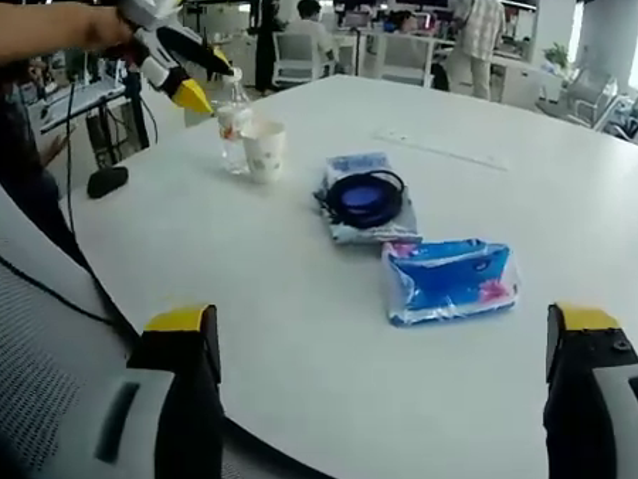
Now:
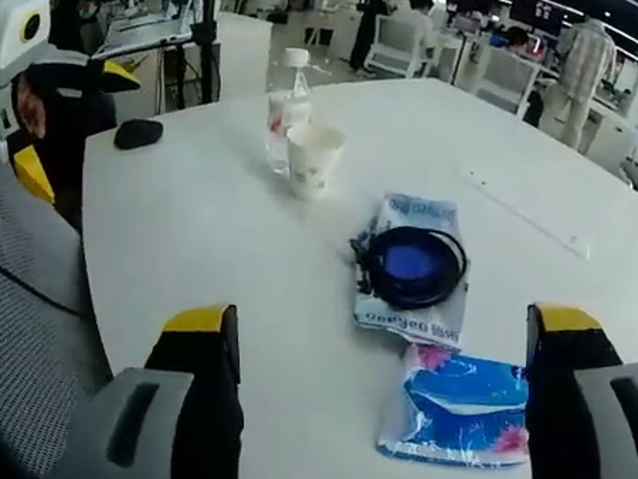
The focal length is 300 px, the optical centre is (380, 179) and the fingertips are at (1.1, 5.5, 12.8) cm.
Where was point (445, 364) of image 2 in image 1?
[416, 252]
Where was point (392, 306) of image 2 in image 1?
[360, 229]
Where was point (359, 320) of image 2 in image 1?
[339, 239]
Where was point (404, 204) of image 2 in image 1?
[344, 164]
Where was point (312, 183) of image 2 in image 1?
[269, 166]
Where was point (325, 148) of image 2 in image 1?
[273, 134]
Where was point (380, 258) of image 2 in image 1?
[340, 198]
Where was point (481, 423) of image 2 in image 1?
[464, 282]
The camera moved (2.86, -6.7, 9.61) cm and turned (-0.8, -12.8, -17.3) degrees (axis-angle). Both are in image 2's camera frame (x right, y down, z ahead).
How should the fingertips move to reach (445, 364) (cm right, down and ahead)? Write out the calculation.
Same point in image 1: (416, 252)
Lens distortion: too large to triangulate
Estimated depth ≈ 21.9 cm
Right of the camera ≈ 5.6 cm
Down from the camera ≈ 16.1 cm
From the fingertips = (right, down, depth) - fingertips = (5.6, 16.1, 21.9) - (1.1, 5.5, 12.8) = (4.5, 10.6, 9.1) cm
Would closing now pinch that exact spot? no
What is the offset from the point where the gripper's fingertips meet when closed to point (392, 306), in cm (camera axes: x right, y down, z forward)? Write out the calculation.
Same point in image 1: (360, 229)
Lens distortion: too large to triangulate
Estimated depth ≈ 27.3 cm
Right of the camera ≈ 1.1 cm
Down from the camera ≈ 12.4 cm
From the fingertips = (right, down, depth) - fingertips = (1.1, 12.4, 27.3) - (1.1, 5.5, 12.8) = (0.0, 6.9, 14.5) cm
Would closing now pinch that exact spot? no
